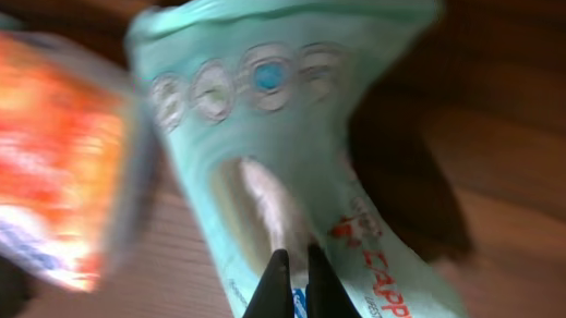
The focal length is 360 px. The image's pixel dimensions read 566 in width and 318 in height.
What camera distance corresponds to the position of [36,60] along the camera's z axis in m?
0.10

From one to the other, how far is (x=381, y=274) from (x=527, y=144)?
2.28 inches

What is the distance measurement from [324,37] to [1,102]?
0.09 meters

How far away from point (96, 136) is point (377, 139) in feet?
0.27

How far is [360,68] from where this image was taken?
9.9cm

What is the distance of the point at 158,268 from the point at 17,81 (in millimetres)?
87

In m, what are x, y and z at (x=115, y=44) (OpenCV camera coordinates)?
(-0.056, -0.038, 0.117)

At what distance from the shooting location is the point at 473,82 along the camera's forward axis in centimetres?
9.9

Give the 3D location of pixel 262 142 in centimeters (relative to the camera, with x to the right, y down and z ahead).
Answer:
(-0.6, -0.5, 10.0)

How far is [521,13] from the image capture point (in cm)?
9.1

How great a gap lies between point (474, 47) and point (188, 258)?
0.13 meters

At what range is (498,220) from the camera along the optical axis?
0.368ft

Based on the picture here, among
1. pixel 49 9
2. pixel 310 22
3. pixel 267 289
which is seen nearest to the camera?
pixel 267 289

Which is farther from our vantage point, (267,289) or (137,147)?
(137,147)

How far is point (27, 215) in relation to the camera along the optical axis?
0.11 m

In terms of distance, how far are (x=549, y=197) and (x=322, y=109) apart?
0.248 ft

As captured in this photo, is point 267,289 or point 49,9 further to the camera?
point 49,9

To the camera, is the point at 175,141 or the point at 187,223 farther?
the point at 187,223

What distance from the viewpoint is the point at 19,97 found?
10.1cm

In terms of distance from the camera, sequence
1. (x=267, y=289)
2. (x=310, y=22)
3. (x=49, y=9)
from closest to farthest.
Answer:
(x=267, y=289) < (x=310, y=22) < (x=49, y=9)

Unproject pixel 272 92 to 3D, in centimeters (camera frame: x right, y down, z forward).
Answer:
(-0.3, -1.9, 9.7)

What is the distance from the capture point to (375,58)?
9.8cm

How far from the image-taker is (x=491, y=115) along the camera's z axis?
0.10 meters
